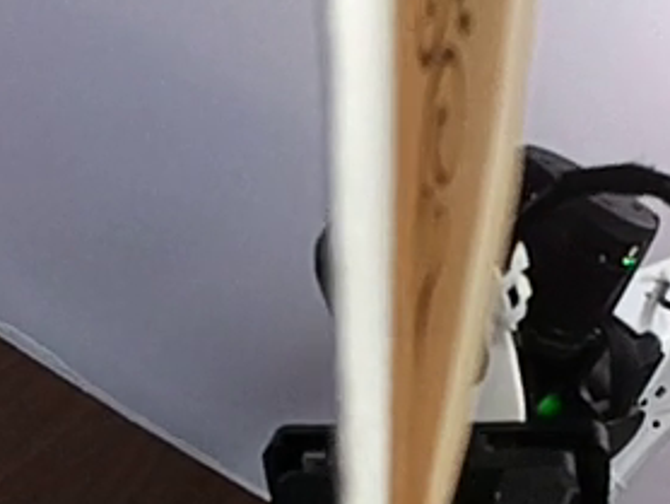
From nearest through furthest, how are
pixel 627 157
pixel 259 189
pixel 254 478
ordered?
pixel 627 157 < pixel 259 189 < pixel 254 478

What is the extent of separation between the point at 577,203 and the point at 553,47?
46.4 cm

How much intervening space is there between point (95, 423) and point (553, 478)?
58.8cm

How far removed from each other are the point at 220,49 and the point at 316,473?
1.881ft

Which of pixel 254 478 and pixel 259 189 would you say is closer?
pixel 259 189

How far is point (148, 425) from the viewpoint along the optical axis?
0.797 meters

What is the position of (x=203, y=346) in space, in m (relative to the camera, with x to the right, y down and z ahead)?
(-0.128, 0.090, 0.780)

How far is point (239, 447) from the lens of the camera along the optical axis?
0.795 meters

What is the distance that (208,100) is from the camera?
73.5 centimetres

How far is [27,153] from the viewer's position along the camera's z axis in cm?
77.2

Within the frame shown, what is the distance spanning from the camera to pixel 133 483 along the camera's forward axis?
0.663m

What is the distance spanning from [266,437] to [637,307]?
487mm

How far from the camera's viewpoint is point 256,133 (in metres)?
0.734

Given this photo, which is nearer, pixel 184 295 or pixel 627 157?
pixel 627 157

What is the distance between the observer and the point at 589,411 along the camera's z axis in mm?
313

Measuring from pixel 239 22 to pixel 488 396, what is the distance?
21.45 inches

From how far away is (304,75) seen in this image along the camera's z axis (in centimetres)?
71.8

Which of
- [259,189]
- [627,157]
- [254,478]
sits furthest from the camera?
[254,478]

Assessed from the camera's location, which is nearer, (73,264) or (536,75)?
(536,75)

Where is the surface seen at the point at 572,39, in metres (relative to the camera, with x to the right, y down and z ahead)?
(0.205, -0.188, 0.676)

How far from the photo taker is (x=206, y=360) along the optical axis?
0.782m

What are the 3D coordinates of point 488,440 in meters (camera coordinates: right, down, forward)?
(0.044, 0.054, 0.226)

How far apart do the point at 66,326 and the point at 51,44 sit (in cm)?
28.3
